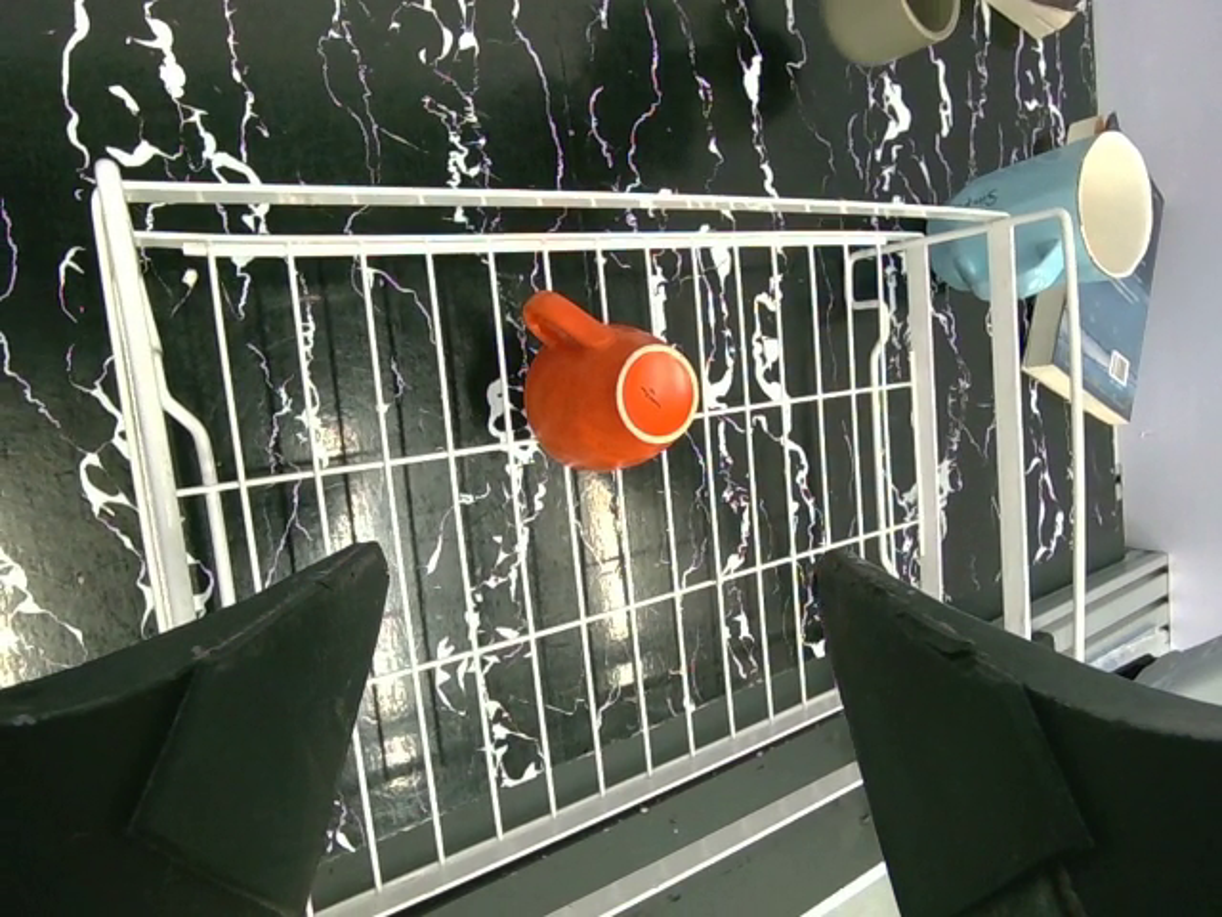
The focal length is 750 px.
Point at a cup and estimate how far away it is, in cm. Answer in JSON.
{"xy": [613, 392], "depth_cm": 27.8}
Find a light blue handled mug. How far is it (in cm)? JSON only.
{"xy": [1096, 176], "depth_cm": 42.3}
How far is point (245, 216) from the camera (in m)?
0.300
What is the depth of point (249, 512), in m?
0.297
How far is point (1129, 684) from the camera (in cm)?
8.3
